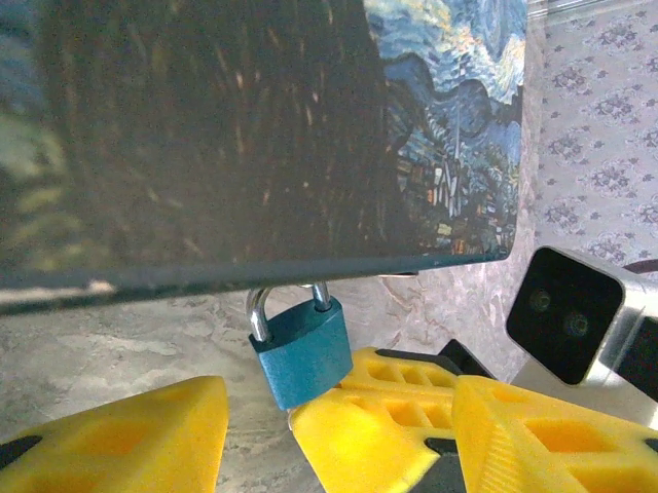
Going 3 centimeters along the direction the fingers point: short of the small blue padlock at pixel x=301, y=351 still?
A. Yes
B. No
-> B. No
